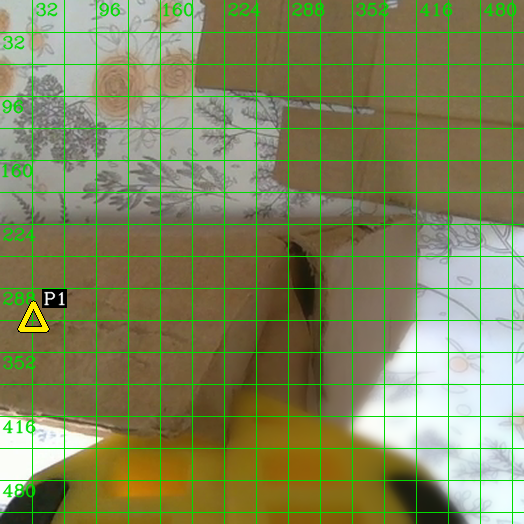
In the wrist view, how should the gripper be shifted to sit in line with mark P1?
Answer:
Aiming the tool tip at mark P1 without moving forward requires 3.7 centimetres left and 1.3 centimetres up.
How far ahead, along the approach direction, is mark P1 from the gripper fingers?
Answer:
Measured along the approach axis, the fingertips are short of mark P1 by 1.4 centimetres.
